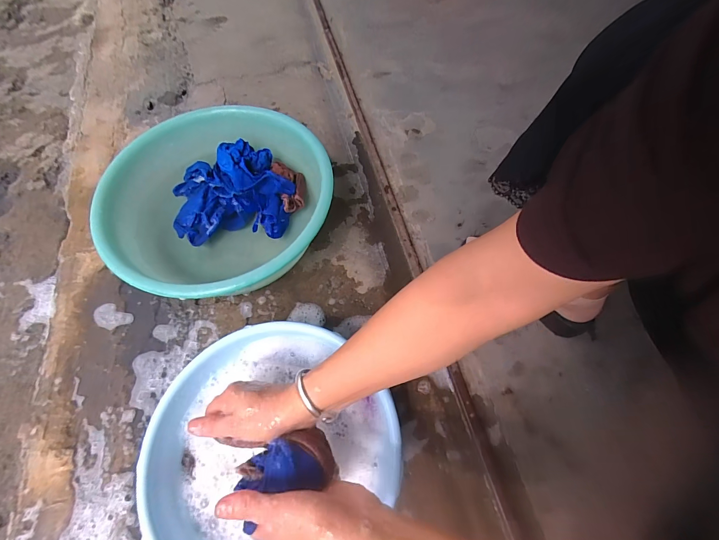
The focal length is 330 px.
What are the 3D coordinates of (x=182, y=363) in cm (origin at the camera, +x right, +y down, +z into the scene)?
(-27.1, 14.4, 51.3)

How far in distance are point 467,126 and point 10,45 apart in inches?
47.14

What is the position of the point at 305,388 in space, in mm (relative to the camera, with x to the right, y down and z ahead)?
(-53, 117, 329)

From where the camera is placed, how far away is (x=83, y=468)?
0.451m

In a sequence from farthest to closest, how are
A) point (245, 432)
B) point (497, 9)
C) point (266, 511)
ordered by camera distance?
point (497, 9), point (245, 432), point (266, 511)

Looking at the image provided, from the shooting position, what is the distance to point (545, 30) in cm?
102.5

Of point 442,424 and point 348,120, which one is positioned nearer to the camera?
point 442,424

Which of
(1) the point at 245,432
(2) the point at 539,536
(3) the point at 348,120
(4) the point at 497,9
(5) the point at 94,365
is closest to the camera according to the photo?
(1) the point at 245,432

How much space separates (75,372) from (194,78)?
696 millimetres

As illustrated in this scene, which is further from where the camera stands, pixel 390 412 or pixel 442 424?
pixel 442 424

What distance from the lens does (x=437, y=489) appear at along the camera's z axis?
1.480 ft

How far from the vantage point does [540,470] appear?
471 millimetres

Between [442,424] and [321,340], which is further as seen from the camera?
[442,424]

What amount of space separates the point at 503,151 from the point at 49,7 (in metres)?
1.303

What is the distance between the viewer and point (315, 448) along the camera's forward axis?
328 millimetres

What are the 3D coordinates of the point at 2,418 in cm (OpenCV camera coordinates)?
(-51.5, 21.4, 48.3)

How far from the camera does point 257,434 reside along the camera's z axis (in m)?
0.331

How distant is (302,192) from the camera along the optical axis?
0.595 m

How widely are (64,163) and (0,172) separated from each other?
5.62 inches

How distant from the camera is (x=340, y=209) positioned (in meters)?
0.643

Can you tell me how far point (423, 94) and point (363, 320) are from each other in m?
0.586

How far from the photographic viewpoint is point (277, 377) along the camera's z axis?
1.470ft

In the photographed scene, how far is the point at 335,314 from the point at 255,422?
0.792 ft
